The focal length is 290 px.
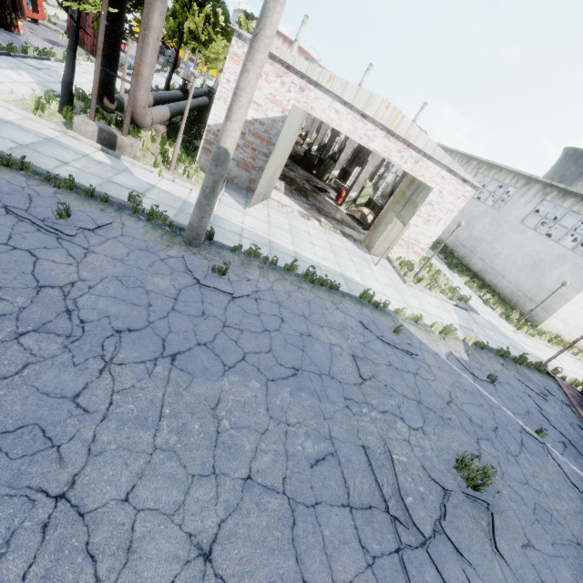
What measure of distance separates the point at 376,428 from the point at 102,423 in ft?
15.1

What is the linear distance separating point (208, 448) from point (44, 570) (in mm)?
1756

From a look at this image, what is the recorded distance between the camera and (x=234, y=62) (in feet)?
35.6

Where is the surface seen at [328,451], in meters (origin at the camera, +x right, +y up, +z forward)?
(0.60, -2.61, 4.75)

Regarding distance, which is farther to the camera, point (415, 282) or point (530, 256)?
point (530, 256)

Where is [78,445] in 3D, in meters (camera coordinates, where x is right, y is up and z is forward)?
(-2.40, -1.75, 3.29)

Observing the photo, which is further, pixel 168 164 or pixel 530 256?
pixel 530 256

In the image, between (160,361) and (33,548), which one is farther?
(160,361)

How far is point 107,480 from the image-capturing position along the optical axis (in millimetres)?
3180

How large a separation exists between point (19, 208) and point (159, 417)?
5.22m

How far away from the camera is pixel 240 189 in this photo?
13148 millimetres

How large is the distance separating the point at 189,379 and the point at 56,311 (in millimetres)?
2250

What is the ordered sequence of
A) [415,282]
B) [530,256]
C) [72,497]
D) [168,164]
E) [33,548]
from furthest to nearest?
[530,256]
[415,282]
[168,164]
[72,497]
[33,548]

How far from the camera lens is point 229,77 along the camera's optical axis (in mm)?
11086

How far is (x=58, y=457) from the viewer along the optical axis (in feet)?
10.3

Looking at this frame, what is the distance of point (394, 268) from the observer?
48.5 ft

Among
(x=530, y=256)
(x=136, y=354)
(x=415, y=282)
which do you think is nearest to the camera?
(x=136, y=354)

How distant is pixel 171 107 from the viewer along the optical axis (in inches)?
537

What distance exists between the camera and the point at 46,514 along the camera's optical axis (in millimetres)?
2779

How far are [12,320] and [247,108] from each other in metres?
5.48

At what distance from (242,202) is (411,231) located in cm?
906

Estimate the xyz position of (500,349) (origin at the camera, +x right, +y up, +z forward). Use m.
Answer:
(8.60, -2.38, 11.99)

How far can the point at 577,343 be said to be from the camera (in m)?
20.1
